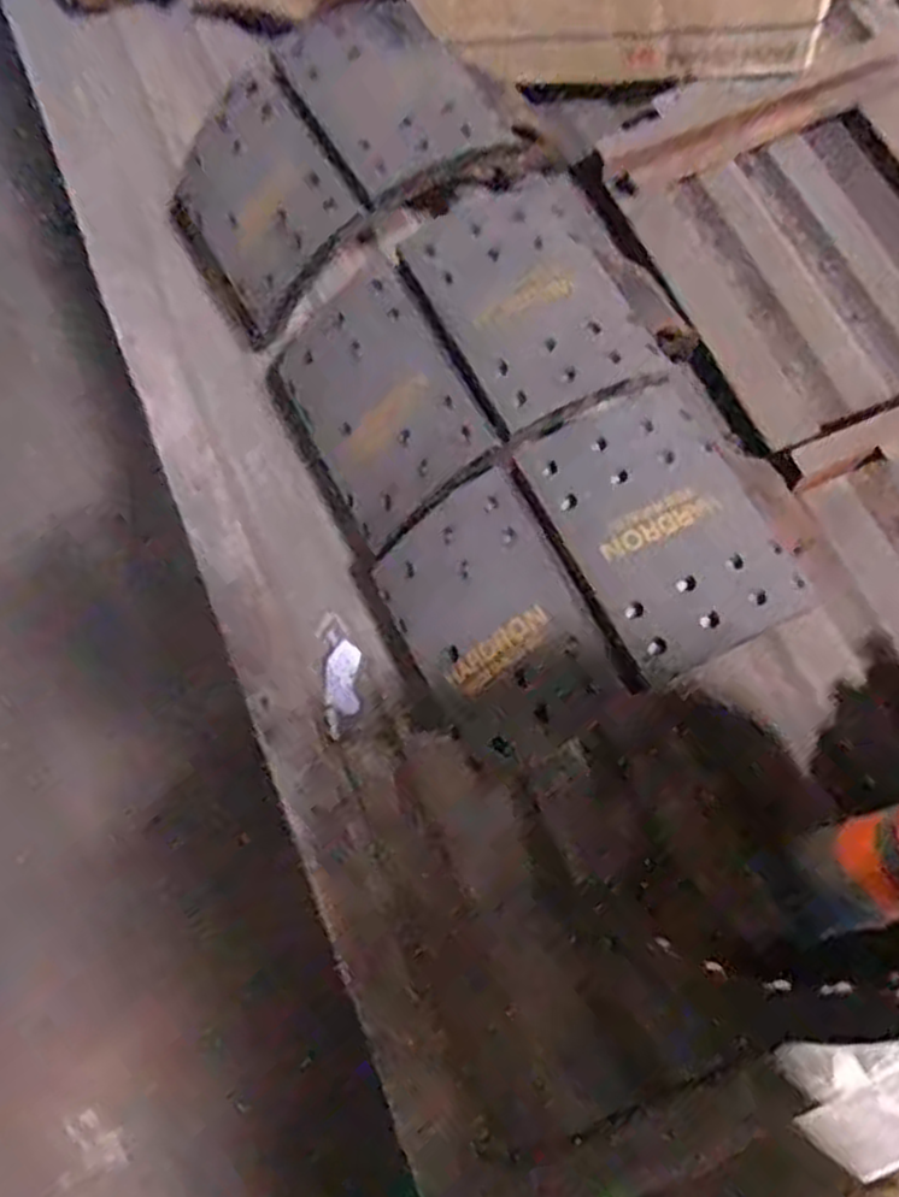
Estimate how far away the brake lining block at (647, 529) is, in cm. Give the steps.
Edge pixels: (596, 406), (735, 646)
Real size ≈ 20.1 cm
Size in pixels = √((735 - 596)² + (646 - 406)²) = 277 px
Focal length ≈ 950 px
Depth = focal length · real size / size in pixels = 950 · 20.1 / 277 = 68.9 cm
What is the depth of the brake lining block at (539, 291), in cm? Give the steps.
Edge pixels: (479, 189), (605, 390)
Real size ≈ 18.8 cm
Size in pixels = √((605 - 479)² + (390 - 189)²) = 237 px
Depth = focal length · real size / size in pixels = 950 · 18.8 / 237 = 75.4 cm
